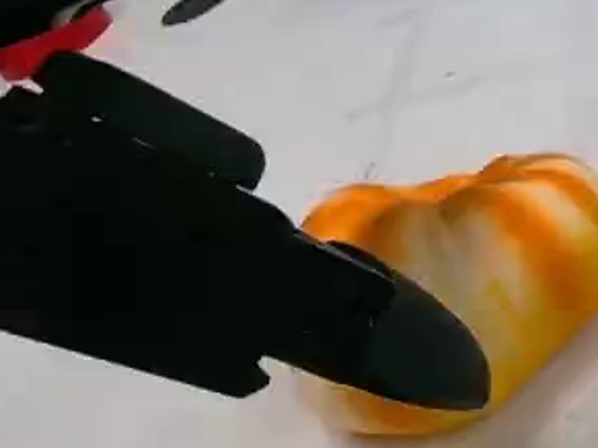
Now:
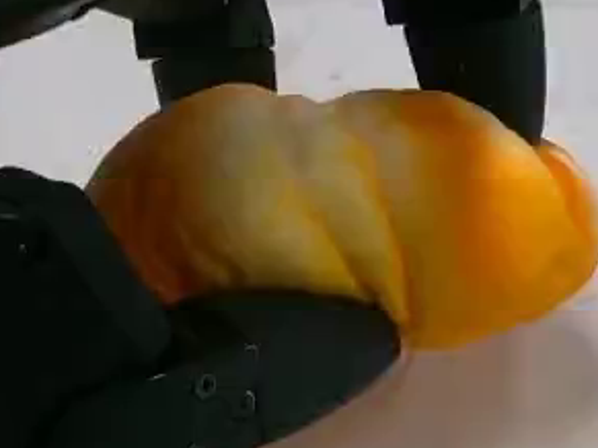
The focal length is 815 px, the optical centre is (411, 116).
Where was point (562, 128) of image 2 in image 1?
out of view
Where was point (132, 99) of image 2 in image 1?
[300, 134]
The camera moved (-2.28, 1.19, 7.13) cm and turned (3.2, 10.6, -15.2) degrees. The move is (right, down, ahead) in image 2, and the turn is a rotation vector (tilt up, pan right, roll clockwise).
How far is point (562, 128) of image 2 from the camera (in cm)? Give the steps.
In image 1: out of view, so can't triangulate
Depth ≈ 26.8 cm
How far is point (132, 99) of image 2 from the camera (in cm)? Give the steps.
In image 1: (300, 134)
Lens distortion: small
Corrected for the turn = (300, 134) rotated by (-3.2, -10.6, 15.2) degrees = (135, 129)
Shift in y = 129 − 99 = 30 px
Pixels from centre = 129 − 116 = 13 px
Depth = (focal length × move down − pixels from centre × move ahead) / shift = (815 × 1.19 − 13 × 7.13) / 30 = (969.85 − 92.69) / 30 = 877.16 / 30 = 29.2 cm
